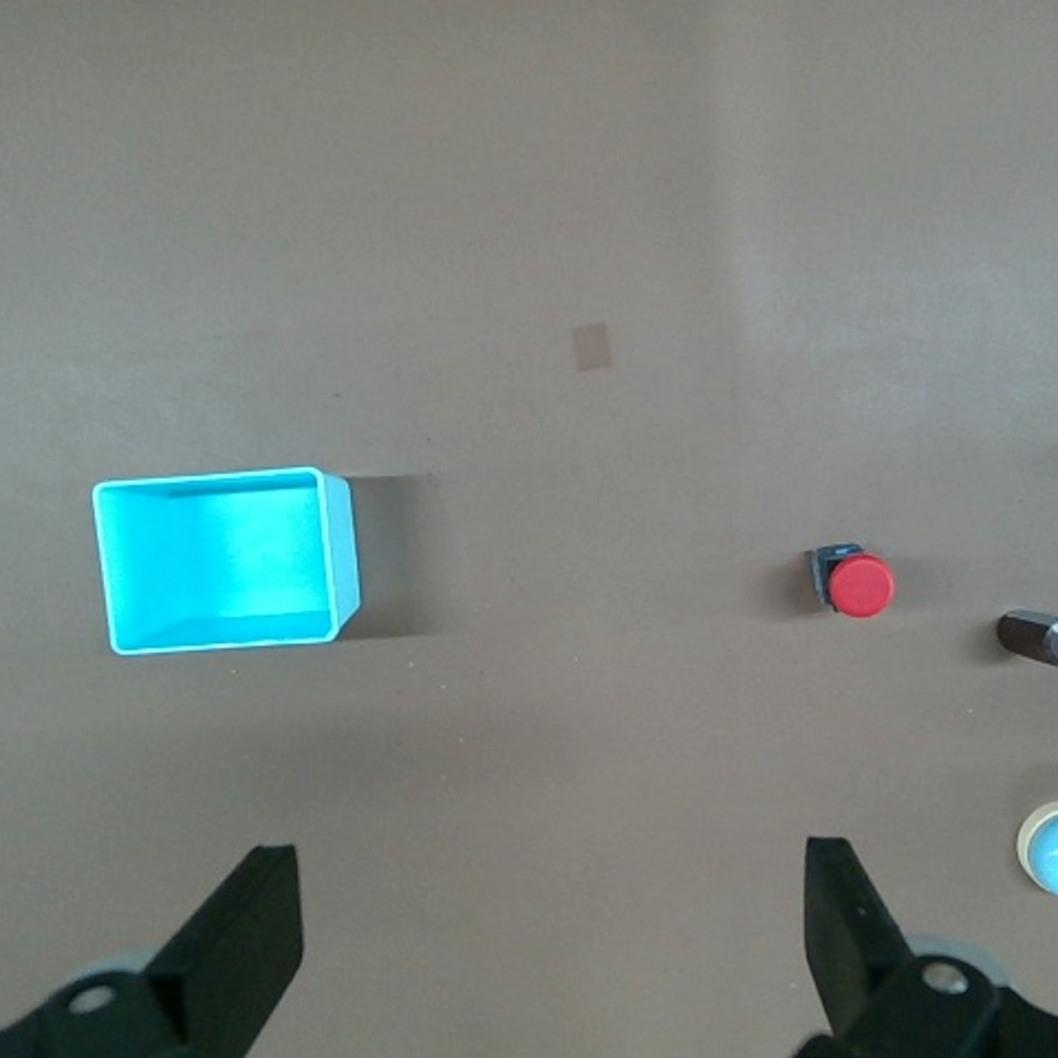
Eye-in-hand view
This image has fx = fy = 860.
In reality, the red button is 3.8 cm wide.
